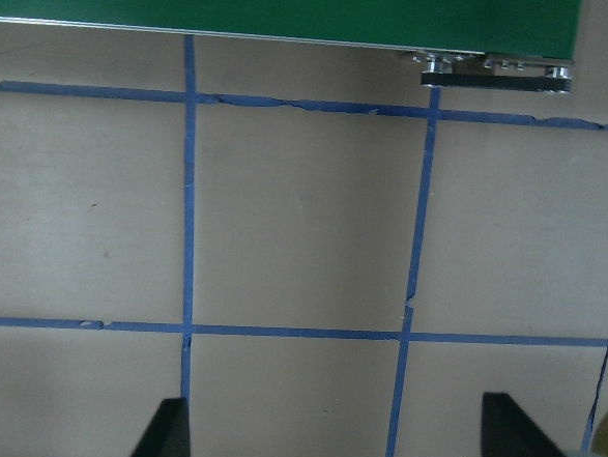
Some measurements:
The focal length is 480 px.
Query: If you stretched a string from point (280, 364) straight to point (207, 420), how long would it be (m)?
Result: The distance separating point (280, 364) and point (207, 420) is roughly 0.107 metres.
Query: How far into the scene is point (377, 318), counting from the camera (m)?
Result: The range from the camera to point (377, 318) is 0.527 metres.
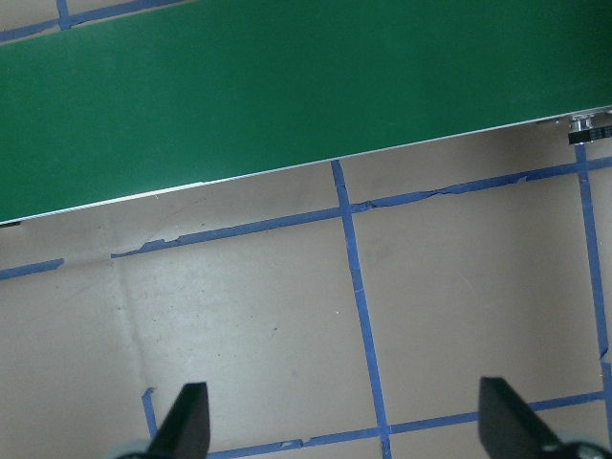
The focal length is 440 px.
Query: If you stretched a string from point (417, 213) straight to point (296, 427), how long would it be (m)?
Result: The distance separating point (417, 213) and point (296, 427) is roughly 0.264 metres.
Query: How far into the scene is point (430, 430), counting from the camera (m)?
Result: The range from the camera to point (430, 430) is 0.473 metres.
